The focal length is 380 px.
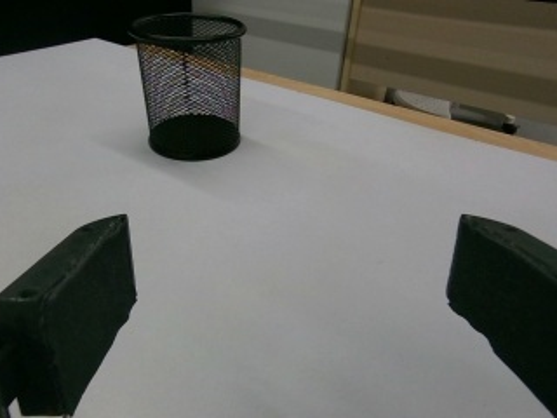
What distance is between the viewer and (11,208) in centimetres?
24.7

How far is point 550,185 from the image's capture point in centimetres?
31.8

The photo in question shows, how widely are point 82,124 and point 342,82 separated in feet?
4.213

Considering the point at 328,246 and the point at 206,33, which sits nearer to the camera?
the point at 328,246

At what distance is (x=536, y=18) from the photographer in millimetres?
1120

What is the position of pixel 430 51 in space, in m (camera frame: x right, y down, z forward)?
(0.516, -0.535, 1.309)

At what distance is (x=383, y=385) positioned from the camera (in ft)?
0.549

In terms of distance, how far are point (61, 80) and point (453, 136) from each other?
454 mm

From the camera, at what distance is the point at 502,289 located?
0.280 ft

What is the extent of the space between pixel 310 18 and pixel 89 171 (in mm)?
1351

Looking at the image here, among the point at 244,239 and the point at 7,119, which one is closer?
the point at 244,239

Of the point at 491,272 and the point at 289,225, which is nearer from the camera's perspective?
the point at 491,272

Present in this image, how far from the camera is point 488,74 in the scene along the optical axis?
126.0 centimetres

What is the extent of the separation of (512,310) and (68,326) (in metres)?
0.089

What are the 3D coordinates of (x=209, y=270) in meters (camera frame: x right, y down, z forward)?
(-0.039, 0.035, 0.214)

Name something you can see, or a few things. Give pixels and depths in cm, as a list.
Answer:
- cup (188,82): 27.6 cm

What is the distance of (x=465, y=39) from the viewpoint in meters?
1.241

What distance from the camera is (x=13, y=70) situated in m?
0.471
